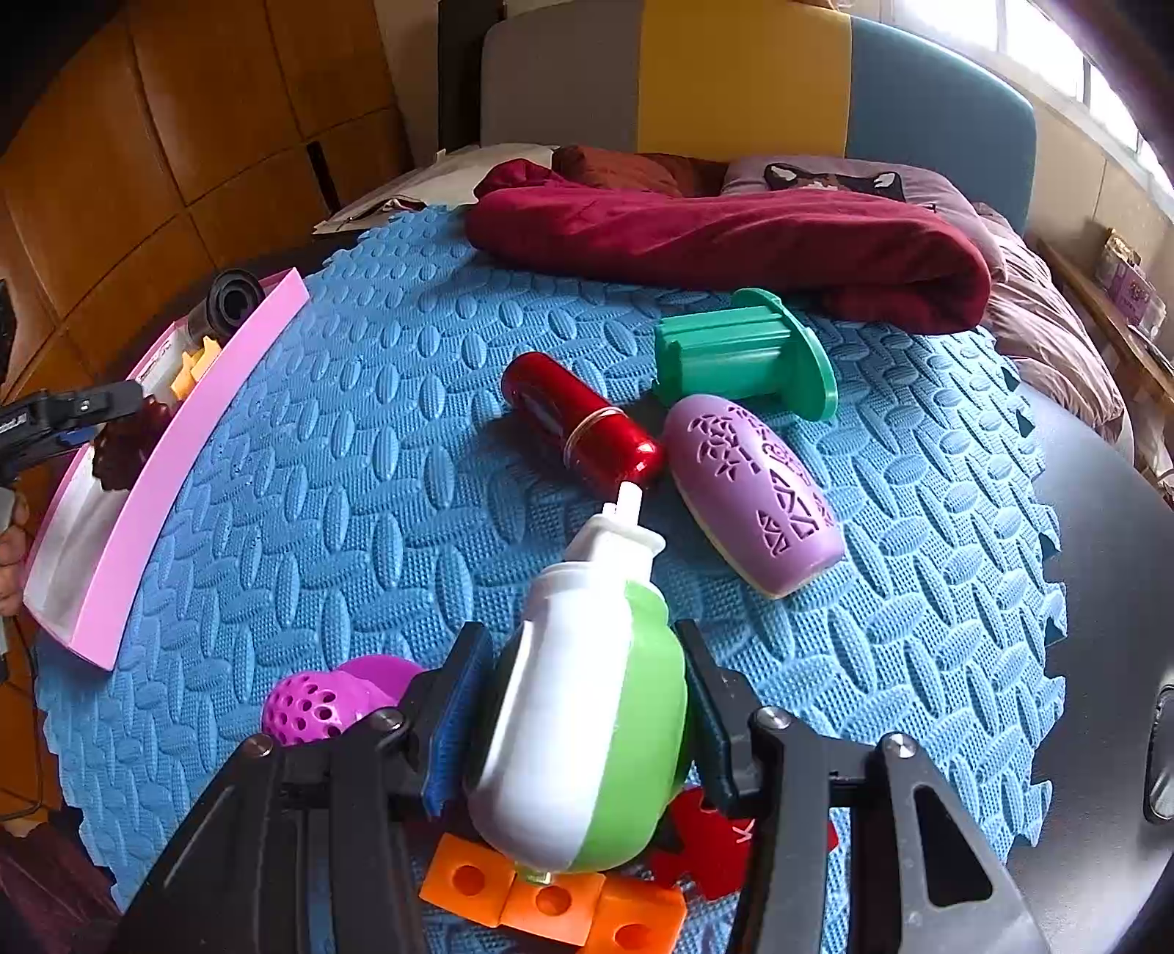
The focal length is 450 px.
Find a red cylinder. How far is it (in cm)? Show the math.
Pixel: (596, 439)
Endpoints: (557, 450), (603, 398)
Apparent span = sqrt((603 - 557)^2 + (450 - 398)^2) = 69 px
Actual span ≈ 2.3 cm
Distance = focal length * actual span / apparent span = 450 * 2.3 / 69 = 15.0 cm
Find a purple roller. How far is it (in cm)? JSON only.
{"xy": [756, 501], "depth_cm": 11.9}
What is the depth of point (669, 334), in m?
0.15
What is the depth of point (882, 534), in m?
0.14
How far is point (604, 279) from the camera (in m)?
0.24
